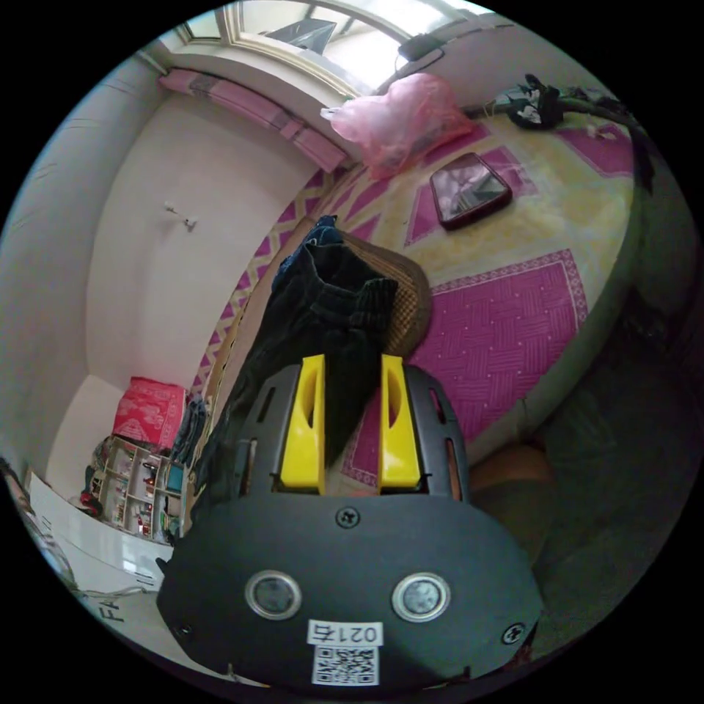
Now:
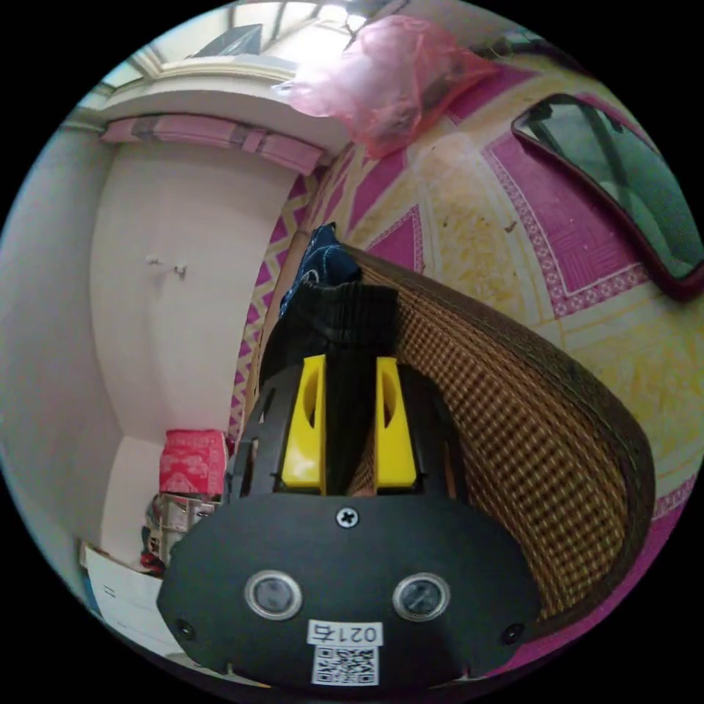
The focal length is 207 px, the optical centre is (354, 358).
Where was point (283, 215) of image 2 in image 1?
[296, 200]
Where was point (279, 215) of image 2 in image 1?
[292, 199]
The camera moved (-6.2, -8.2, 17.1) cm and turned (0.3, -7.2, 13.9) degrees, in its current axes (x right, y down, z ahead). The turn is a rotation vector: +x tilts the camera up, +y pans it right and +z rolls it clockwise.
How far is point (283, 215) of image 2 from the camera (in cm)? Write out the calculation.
Match in image 1: (296, 200)
Lens distortion: too large to triangulate
Depth: about 187.0 cm
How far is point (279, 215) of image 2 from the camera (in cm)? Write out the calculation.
Match in image 1: (292, 199)
Lens distortion: too large to triangulate
Depth: about 186.8 cm
